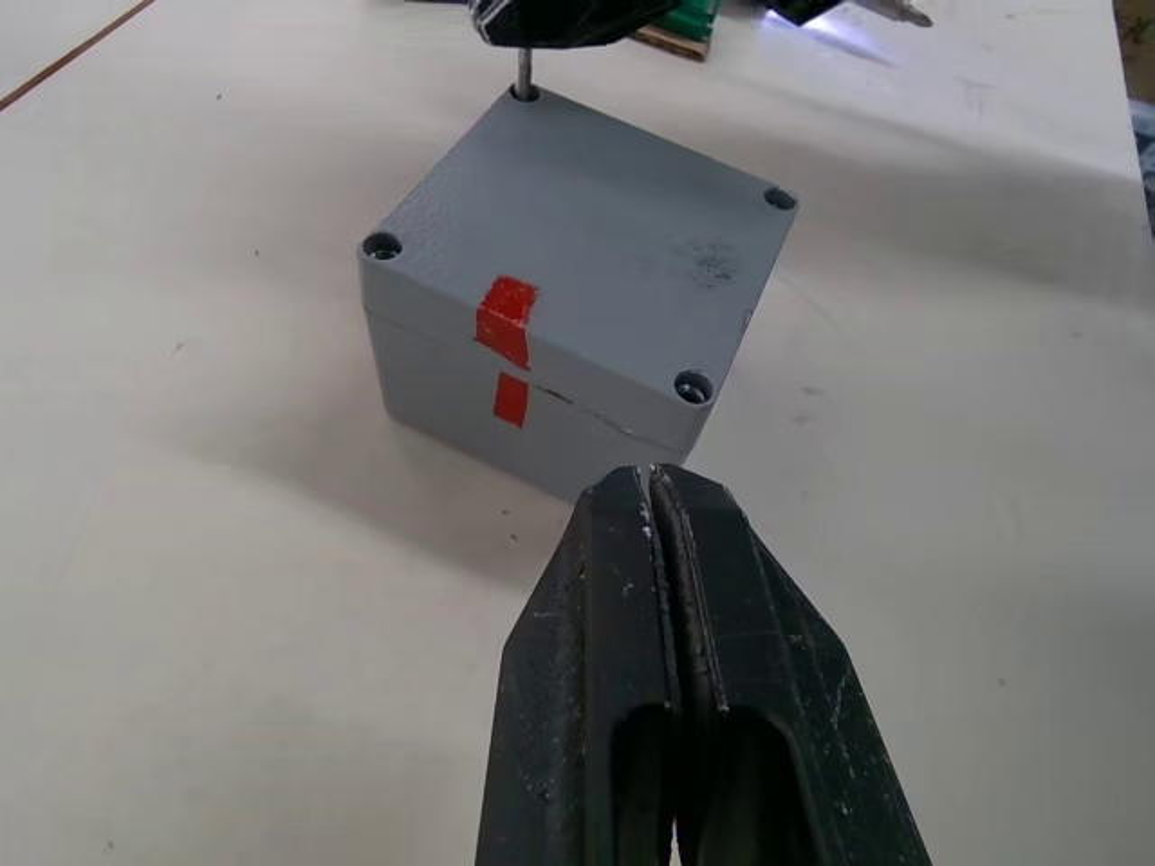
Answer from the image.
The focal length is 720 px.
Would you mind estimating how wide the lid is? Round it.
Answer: About 3in
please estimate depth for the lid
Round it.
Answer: About 6in
